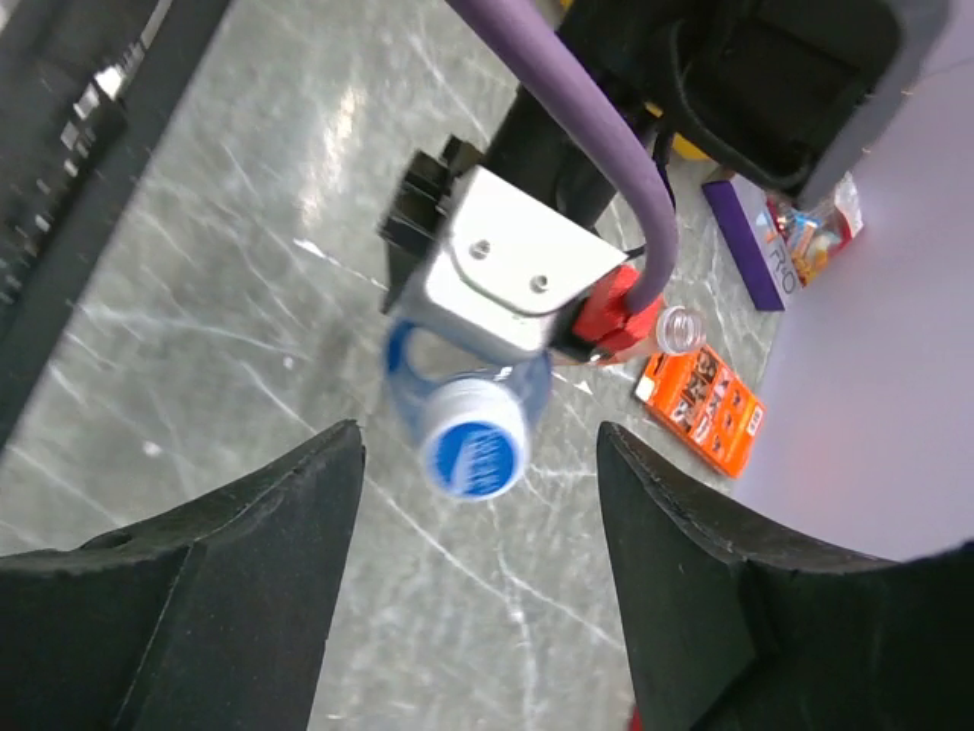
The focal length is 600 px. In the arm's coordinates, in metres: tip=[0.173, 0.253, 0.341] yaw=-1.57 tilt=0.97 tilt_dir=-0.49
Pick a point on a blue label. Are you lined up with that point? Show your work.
Blue label: pixel (475, 457)
Where the gripper would land, going straight down: (445, 427)
Offset right in the image: about 0.009 m
Offset up in the image: about -0.009 m
Image right, in the arm's axes = (cos(yaw), sin(yaw)) = (cos(-1.57), sin(-1.57)) = (0.001, -1.000)
Image up, in the arm's axes = (-sin(yaw), cos(yaw)) = (1.000, 0.001)
Move = offset right * image right + offset up * image up = 0.009 * (0.001, -1.000) + (-0.009) * (1.000, 0.001) = (-0.009, -0.009) m
New position = tip + move = (0.173, 0.253) + (-0.009, -0.009) = (0.164, 0.244) m
Length of the move = sqrt((-0.009)^2 + (-0.009)^2) = 0.013 m
Lined up (within 0.02 m)? 0.013 < 0.02, so yes
